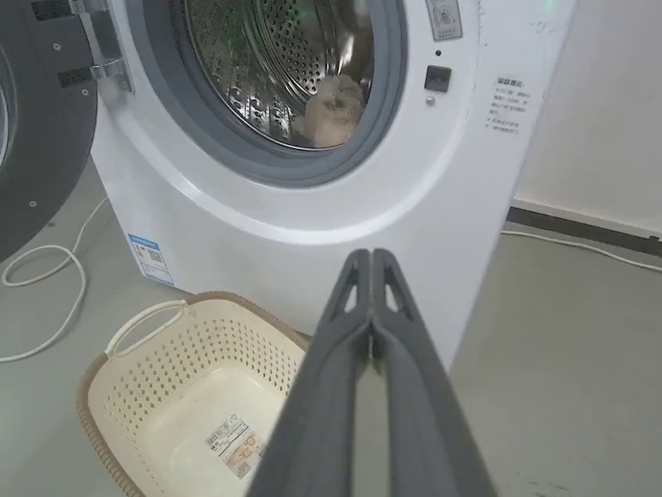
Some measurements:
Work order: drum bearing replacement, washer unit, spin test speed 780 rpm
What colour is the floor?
Grey
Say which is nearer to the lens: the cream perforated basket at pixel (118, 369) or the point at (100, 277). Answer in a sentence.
Of the cream perforated basket at pixel (118, 369) and the point at (100, 277), nearest the camera position is the cream perforated basket at pixel (118, 369).
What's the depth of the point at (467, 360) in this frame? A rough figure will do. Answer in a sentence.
The point at (467, 360) sits 68 centimeters from the camera.
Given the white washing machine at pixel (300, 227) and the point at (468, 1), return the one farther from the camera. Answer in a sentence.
Between the white washing machine at pixel (300, 227) and the point at (468, 1), the object deeper in the scene is the white washing machine at pixel (300, 227).
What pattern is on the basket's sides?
The sides are covered in rows of small holes.
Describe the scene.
A front-loading washing machine stands open on a grey floor, with a light-coloured item inside its drum. A perforated basket sits in front of it, holding no laundry. Dark gripper fingers reach in from the bottom of the view.
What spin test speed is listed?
780 rpm
